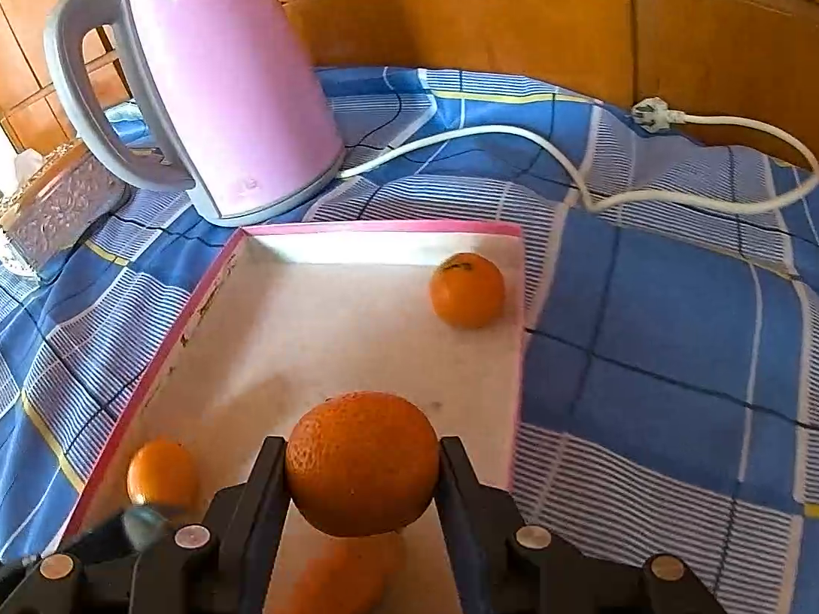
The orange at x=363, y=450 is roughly 0.035 meters across.
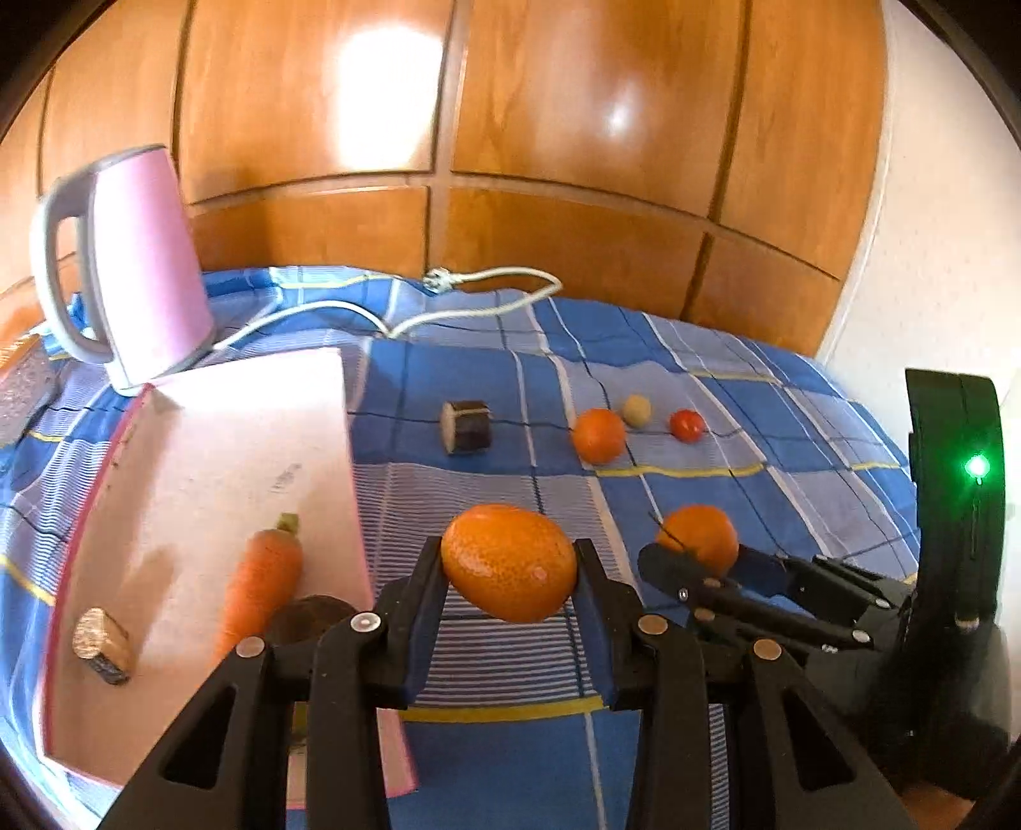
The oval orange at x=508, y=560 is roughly 0.039 meters across.
